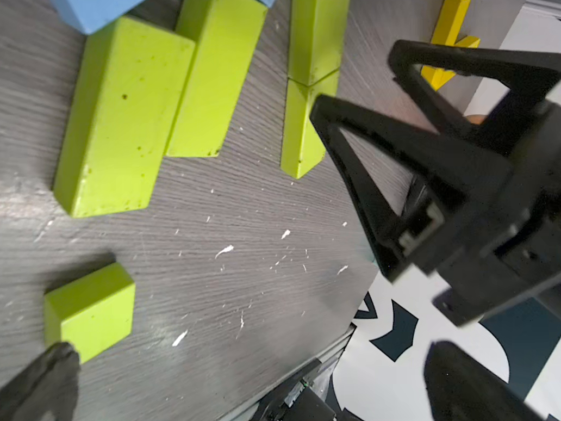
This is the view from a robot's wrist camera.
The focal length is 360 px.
Query: How far left/right must the TCP travel to sit in line with the small block @ (132, 74)?
Result: Left by 3.3cm
Query: Going 18cm along the direction the fingers point: short of the yellow block @ (303, 153) still?
Result: No
Query: Compared with the jaws, is the yellow block @ (303, 153) on the left or the right?
Result: Right
